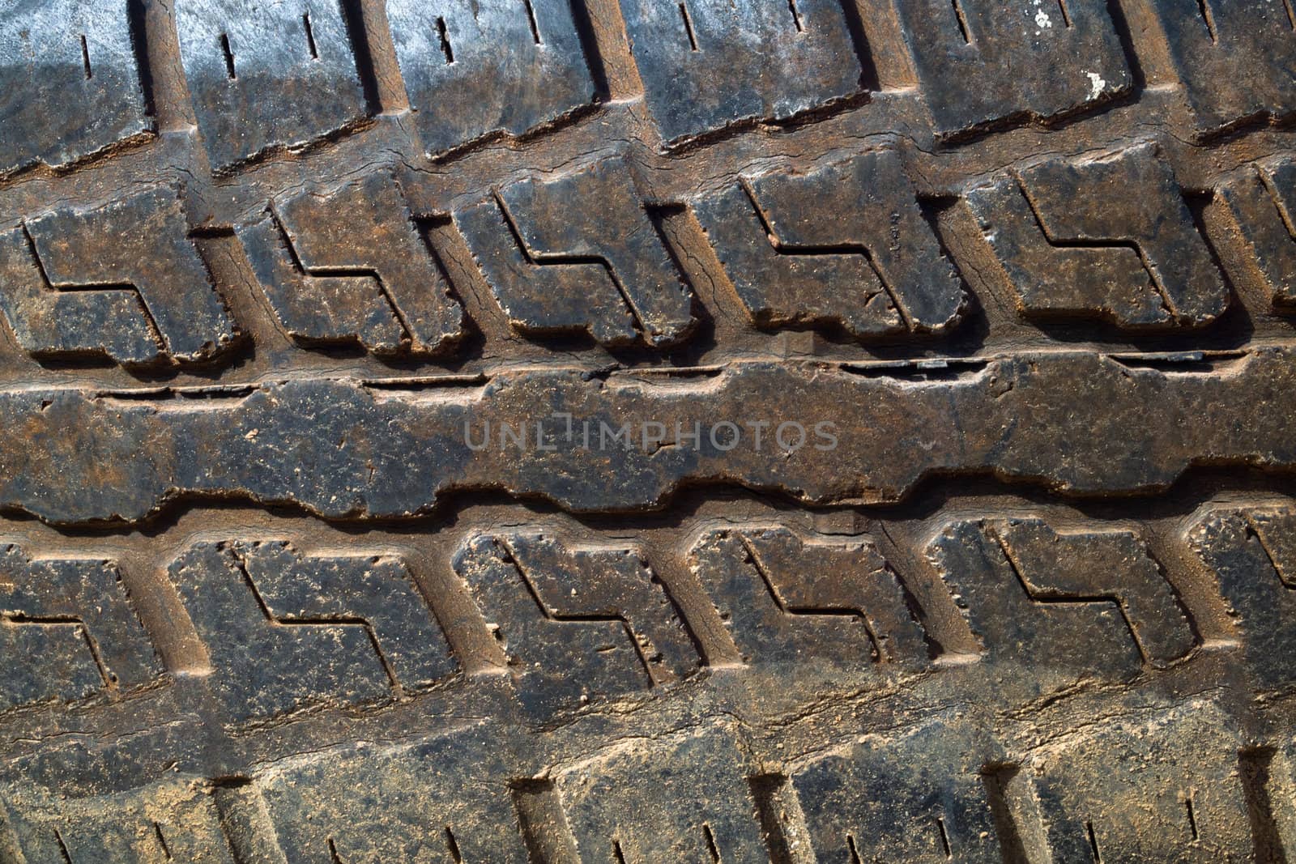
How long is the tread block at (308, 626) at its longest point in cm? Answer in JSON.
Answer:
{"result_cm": 4.3}
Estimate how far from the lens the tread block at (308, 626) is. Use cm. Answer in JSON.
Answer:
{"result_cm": 20.9}
